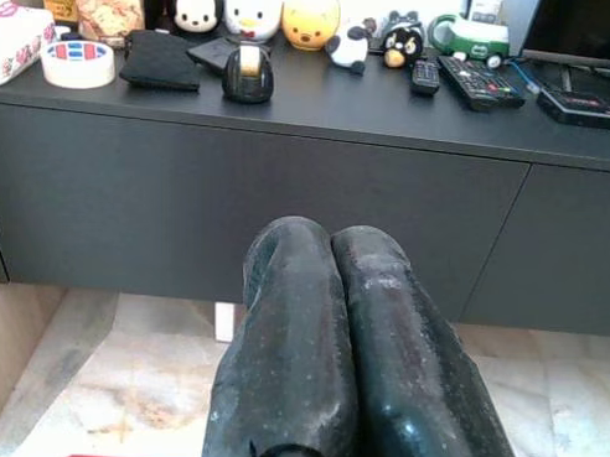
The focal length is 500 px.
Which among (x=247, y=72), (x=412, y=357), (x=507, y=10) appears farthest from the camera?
(x=507, y=10)

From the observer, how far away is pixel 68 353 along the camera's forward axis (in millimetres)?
978

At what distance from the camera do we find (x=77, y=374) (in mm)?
943

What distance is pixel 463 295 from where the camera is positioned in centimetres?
82.3

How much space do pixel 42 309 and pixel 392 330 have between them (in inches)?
41.79

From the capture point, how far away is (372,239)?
0.08 meters

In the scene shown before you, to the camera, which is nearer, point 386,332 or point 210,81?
point 386,332

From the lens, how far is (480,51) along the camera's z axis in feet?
3.01

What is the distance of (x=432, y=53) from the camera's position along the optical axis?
0.92 m

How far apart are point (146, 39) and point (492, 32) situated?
0.61 meters

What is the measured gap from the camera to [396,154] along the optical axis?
0.67 meters

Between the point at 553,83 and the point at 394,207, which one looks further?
the point at 553,83

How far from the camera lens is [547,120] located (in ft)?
2.48

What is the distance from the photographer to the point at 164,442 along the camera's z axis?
85.9 centimetres

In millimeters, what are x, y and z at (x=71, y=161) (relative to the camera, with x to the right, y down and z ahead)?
(-319, -92, 671)

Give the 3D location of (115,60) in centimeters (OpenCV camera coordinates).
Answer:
(-27.5, -24.5, 71.5)

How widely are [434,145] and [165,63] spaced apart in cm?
38.6

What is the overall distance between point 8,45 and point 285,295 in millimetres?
706

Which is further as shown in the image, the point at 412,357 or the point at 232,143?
the point at 232,143

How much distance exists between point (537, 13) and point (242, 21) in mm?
490

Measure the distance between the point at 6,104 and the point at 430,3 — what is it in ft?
2.45

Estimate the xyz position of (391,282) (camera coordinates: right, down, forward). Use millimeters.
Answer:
(12, 8, 70)

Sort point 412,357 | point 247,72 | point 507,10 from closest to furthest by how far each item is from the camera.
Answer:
point 412,357
point 247,72
point 507,10
